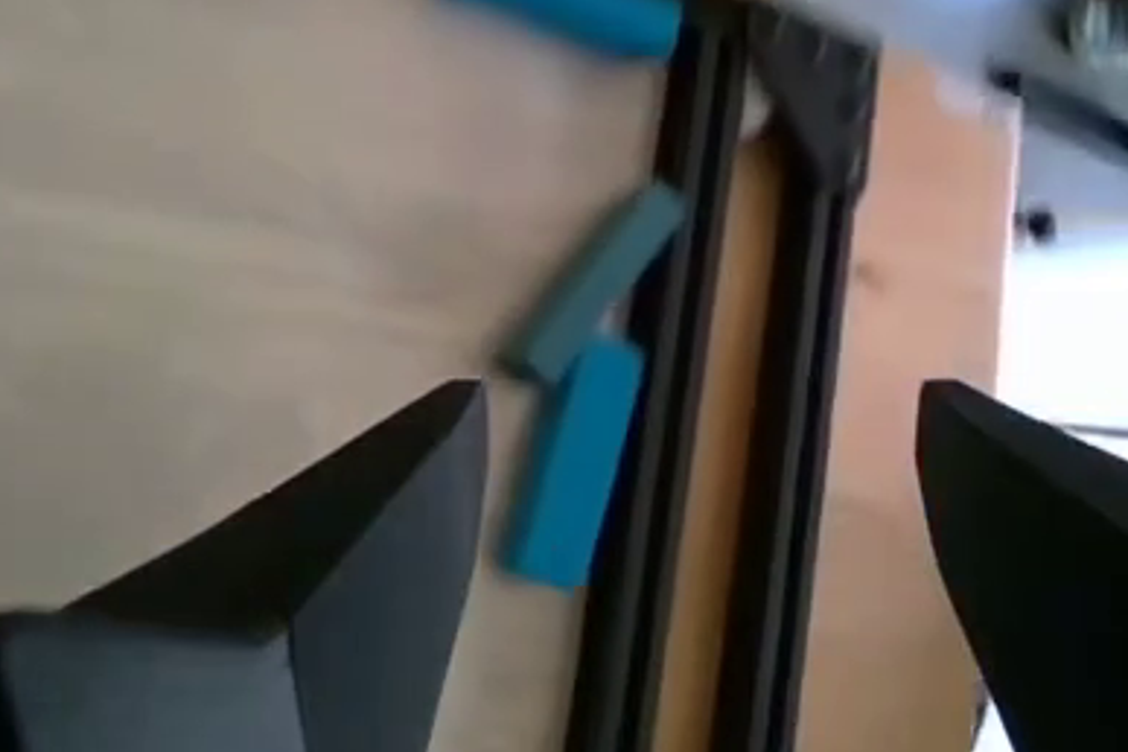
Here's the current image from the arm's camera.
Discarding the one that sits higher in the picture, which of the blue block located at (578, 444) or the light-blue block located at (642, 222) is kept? the blue block
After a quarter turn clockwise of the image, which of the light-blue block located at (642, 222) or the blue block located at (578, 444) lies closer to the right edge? the light-blue block
